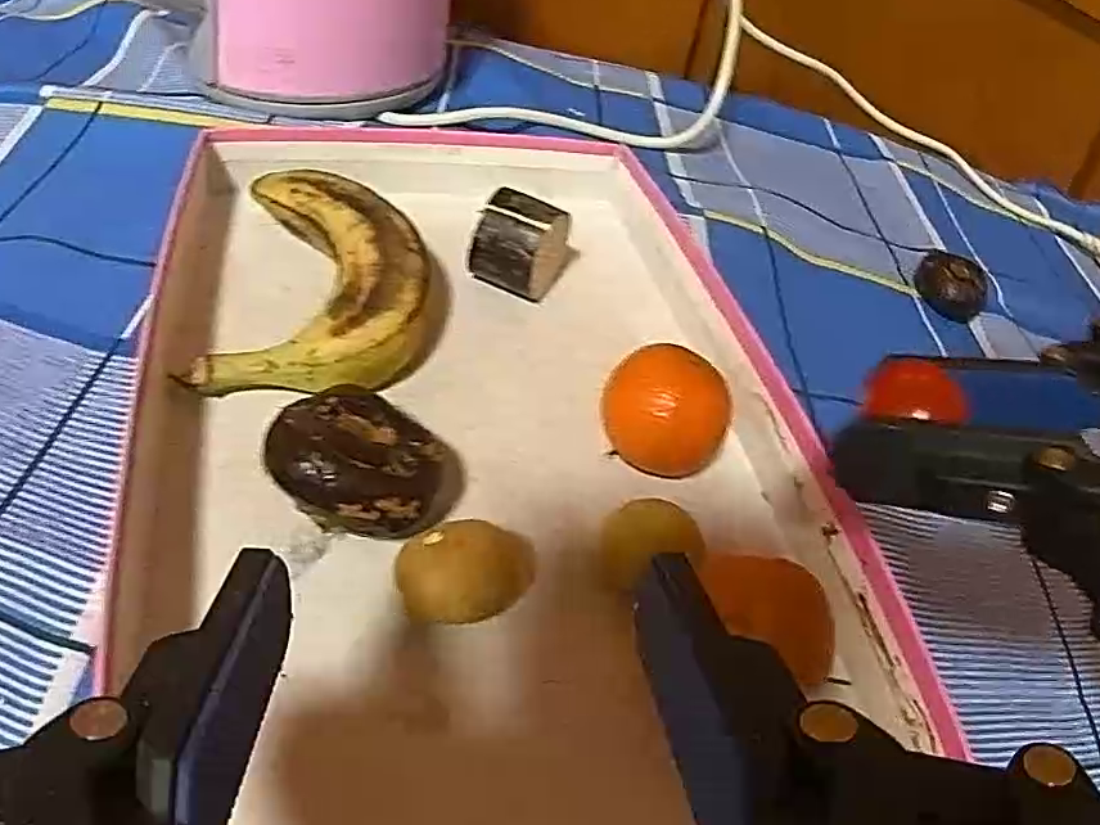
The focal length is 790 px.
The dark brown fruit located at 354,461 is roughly 4.7 cm across.
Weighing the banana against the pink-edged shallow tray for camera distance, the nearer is the pink-edged shallow tray.
